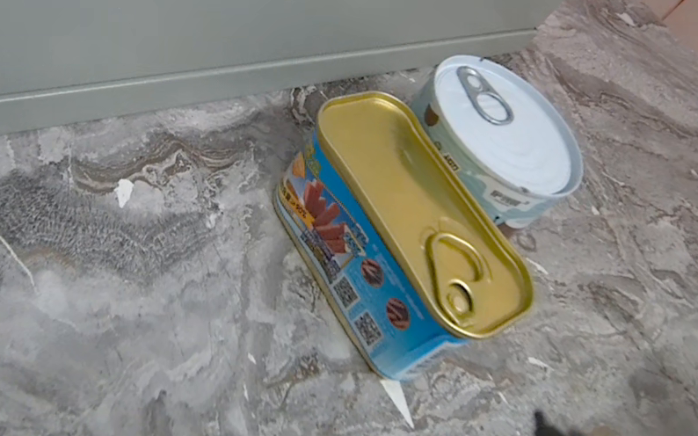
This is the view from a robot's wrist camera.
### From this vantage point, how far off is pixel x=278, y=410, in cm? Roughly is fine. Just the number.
22

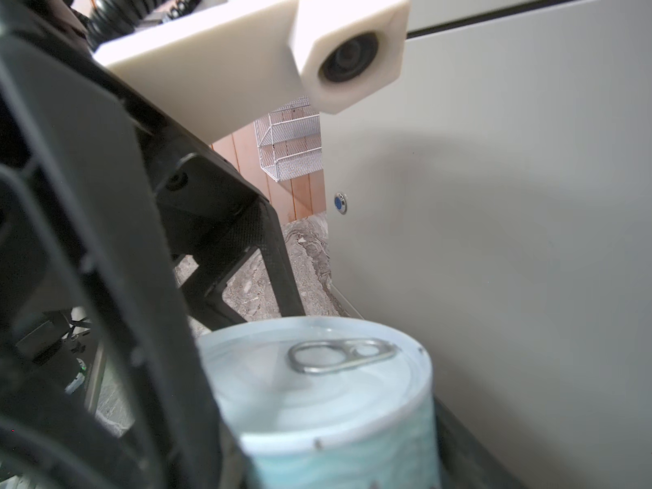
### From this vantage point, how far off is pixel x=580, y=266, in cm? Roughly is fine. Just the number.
16

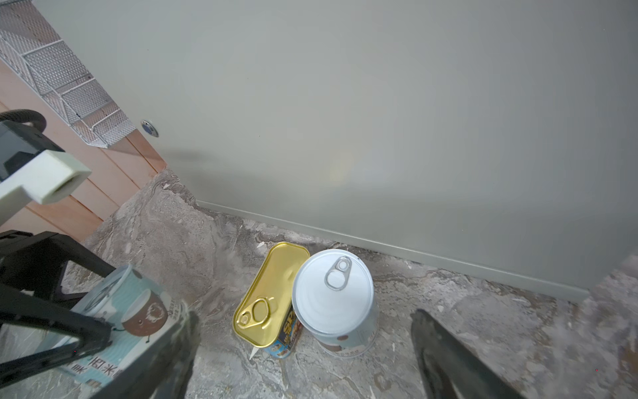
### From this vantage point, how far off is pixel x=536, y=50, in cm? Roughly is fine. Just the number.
10

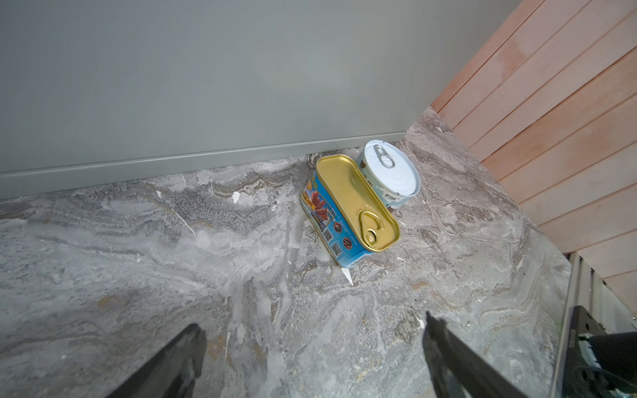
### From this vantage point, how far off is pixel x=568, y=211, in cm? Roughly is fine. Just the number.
53

